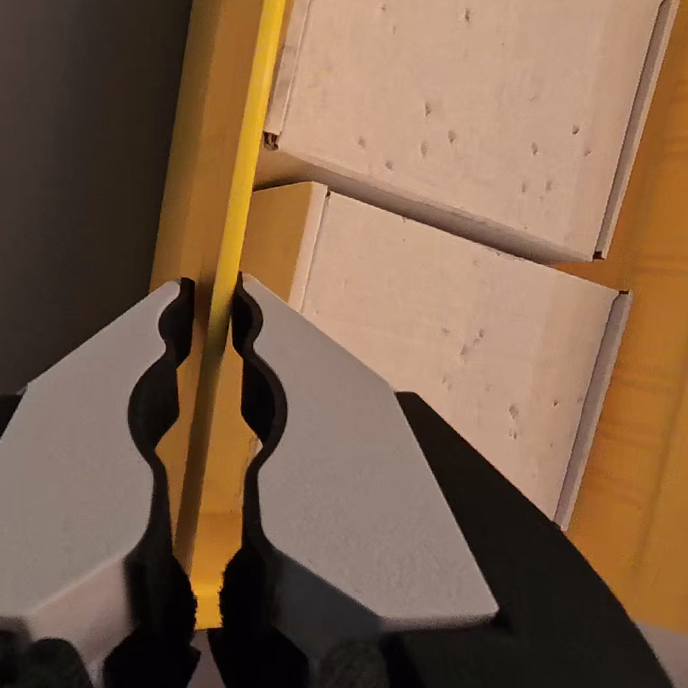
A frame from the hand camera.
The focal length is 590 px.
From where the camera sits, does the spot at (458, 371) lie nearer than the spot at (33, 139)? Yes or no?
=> No.
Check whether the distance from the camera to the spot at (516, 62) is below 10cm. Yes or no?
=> No.
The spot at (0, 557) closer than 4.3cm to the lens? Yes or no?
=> No.
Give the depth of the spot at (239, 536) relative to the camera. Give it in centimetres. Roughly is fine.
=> 19cm.
